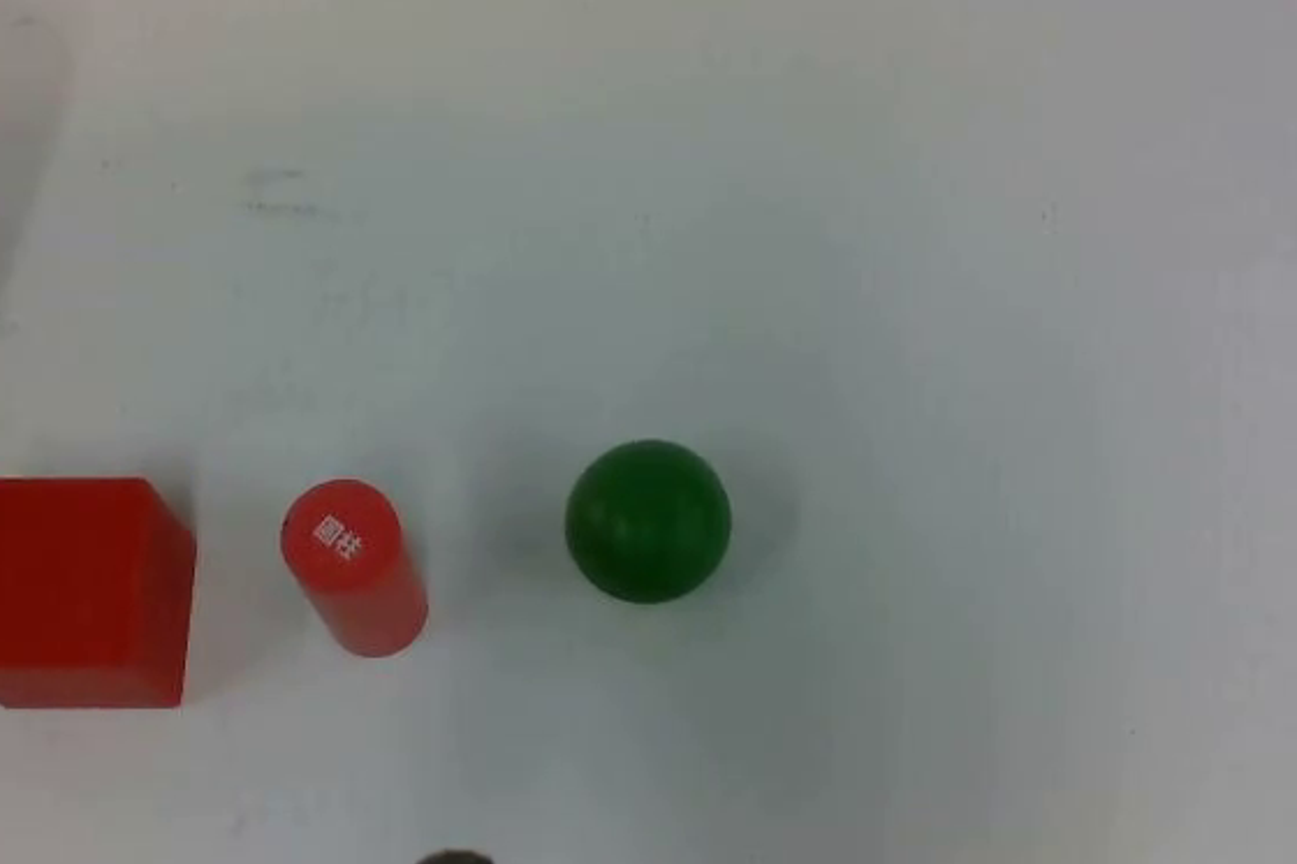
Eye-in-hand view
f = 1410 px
Input: Quick one: the ball seen at (647, 520) narrower than 20 millimetres?
Output: no
Input: With the red cylinder seen at (355, 568) as the goal, is the required motion of the red cube seen at (66, 591) to the left or to the right in the image?
Output: right
Input: To get to the red cube seen at (66, 591) in this view, which way must the ball seen at (647, 520) slide, left or right?
Output: left
